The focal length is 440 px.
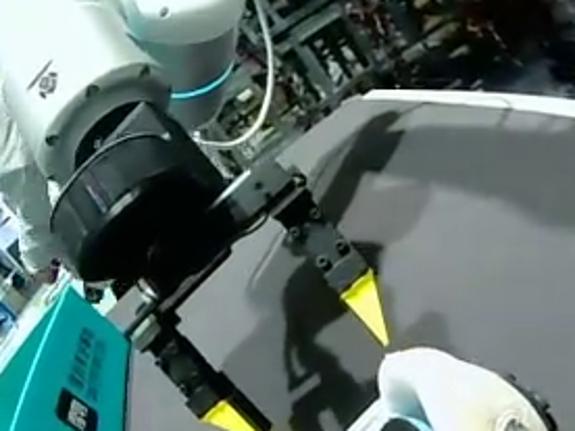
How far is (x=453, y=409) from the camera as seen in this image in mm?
113

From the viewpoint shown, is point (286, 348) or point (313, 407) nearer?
point (313, 407)

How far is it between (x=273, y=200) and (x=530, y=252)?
0.192 meters

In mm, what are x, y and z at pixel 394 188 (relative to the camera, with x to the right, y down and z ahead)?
(120, -32, 488)

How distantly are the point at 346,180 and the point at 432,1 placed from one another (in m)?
2.501

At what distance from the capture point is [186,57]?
318 mm

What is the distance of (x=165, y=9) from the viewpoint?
0.922ft

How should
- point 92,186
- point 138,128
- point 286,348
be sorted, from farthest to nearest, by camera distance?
1. point 286,348
2. point 138,128
3. point 92,186

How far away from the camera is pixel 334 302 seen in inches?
15.36

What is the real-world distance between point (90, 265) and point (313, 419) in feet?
0.669

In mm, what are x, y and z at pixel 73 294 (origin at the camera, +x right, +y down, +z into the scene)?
(-338, 107, 625)

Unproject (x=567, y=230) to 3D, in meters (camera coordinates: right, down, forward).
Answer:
(0.199, 0.005, 0.272)

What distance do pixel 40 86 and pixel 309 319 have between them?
297 millimetres

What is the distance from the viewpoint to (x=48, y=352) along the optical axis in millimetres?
467

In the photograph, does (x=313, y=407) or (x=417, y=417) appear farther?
(x=313, y=407)

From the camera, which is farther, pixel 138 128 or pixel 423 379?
pixel 138 128

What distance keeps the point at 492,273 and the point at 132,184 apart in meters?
0.248

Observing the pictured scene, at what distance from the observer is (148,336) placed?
237mm

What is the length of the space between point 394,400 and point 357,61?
2.511 metres

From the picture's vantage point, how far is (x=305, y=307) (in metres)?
0.417

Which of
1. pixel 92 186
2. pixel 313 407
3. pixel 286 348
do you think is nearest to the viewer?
pixel 92 186

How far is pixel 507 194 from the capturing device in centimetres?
34.9

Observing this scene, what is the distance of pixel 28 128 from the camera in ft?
0.735
